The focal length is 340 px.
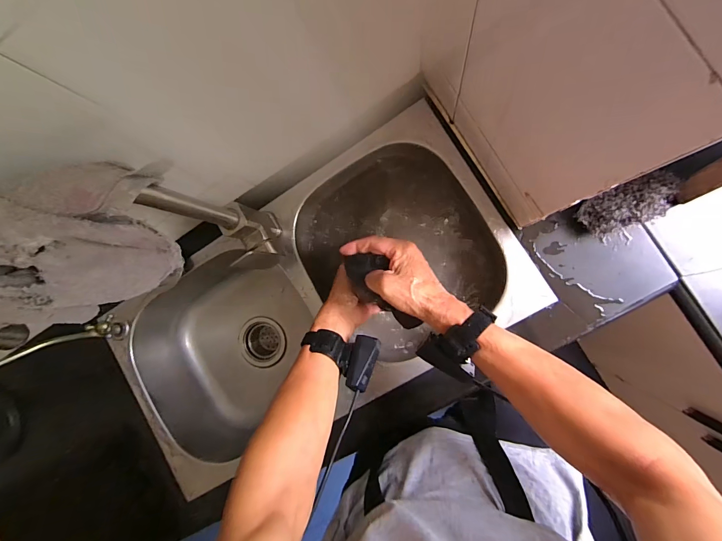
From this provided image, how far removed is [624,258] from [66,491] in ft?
4.204

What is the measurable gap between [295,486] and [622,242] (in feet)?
1.792

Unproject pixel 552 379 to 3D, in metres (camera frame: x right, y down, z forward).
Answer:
(0.180, 0.102, 0.322)

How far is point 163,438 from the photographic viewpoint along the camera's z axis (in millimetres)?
619

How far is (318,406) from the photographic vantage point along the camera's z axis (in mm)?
406

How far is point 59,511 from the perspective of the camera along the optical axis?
0.831 m

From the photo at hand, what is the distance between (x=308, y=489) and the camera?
0.353 metres

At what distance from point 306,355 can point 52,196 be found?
0.960 ft

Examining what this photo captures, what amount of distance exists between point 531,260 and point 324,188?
1.219 ft

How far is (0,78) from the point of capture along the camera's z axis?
1.093 ft

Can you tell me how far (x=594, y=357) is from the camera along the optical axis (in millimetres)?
1052

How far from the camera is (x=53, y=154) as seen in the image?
413 mm

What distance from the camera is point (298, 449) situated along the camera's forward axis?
36.6cm

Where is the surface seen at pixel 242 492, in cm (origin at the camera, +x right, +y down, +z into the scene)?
(-11.1, 20.8, 31.9)

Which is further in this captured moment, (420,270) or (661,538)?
(420,270)

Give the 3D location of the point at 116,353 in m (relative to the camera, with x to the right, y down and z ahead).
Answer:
(-0.459, 0.157, 0.641)

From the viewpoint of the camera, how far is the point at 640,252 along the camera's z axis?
50.2cm

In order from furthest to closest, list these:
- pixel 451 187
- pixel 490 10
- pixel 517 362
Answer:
pixel 451 187 → pixel 490 10 → pixel 517 362

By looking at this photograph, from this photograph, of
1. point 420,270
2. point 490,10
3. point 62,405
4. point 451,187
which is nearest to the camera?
point 420,270

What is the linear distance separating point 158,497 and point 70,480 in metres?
0.225

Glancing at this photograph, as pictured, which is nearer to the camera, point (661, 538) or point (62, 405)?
point (661, 538)

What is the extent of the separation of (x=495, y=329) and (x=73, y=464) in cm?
106.1

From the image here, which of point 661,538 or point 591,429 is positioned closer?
point 661,538
